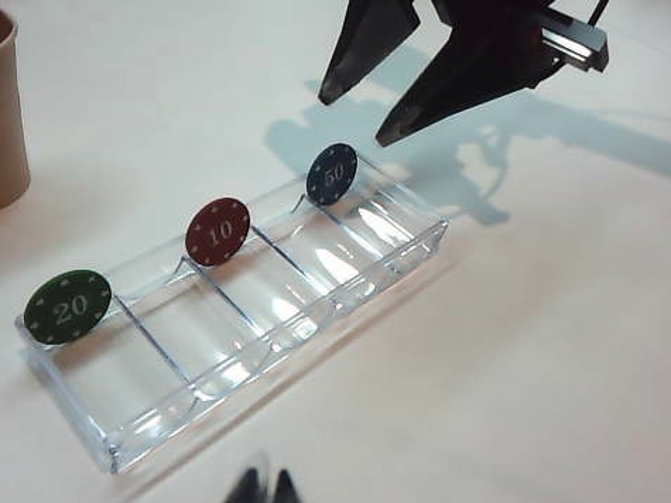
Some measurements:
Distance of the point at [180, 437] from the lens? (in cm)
26.6cm
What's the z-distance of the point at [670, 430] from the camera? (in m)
0.297m
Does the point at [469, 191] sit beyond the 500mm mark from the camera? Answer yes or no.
no
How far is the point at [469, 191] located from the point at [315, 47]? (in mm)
193mm
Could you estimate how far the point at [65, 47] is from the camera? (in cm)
46.7cm
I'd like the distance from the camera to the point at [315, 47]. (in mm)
509mm
